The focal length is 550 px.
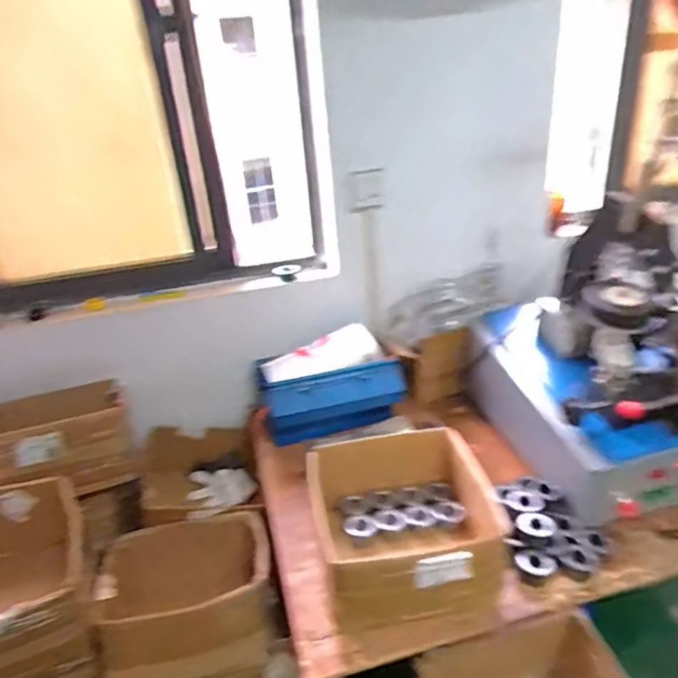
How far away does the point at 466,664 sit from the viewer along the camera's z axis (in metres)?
0.995

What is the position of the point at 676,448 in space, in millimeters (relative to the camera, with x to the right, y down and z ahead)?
(667, 216, 1090)

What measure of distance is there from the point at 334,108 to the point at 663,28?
3.012 ft

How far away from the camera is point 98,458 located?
1.203 meters

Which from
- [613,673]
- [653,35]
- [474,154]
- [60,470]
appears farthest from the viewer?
[474,154]

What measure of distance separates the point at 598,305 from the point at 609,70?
1148 millimetres

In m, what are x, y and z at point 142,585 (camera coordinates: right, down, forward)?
(-0.438, 0.549, 1.229)

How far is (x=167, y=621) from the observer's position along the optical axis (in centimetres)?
102.4

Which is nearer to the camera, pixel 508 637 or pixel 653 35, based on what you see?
pixel 508 637

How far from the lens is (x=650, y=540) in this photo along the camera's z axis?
3.525ft

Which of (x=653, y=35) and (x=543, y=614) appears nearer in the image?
(x=543, y=614)

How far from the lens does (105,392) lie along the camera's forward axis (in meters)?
1.423

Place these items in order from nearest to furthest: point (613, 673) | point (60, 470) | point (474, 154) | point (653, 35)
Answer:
point (613, 673)
point (60, 470)
point (653, 35)
point (474, 154)

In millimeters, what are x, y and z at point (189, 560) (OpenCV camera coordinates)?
(-346, 510, 1275)

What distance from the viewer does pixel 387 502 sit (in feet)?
3.951

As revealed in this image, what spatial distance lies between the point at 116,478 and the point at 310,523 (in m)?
0.452

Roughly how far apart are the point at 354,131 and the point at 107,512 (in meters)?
1.108

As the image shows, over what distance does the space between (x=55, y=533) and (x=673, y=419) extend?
4.110 ft

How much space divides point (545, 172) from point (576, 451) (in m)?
1.168

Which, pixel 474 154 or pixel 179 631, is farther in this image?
pixel 474 154

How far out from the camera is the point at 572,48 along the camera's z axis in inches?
68.96

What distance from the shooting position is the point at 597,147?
6.548 ft

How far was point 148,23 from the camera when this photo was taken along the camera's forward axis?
43.59 inches
